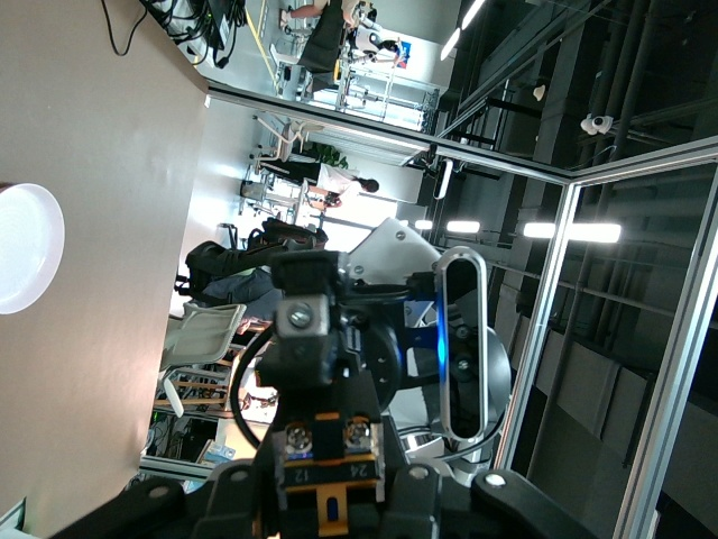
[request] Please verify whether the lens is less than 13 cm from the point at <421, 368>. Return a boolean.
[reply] False
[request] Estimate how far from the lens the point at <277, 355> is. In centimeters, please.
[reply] 15.9 cm.
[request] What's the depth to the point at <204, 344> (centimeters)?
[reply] 206.9 cm.
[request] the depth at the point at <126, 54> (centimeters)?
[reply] 82.5 cm.
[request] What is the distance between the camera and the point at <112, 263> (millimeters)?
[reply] 942 mm.
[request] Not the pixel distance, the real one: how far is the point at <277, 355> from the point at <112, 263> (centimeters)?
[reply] 93.7 cm.
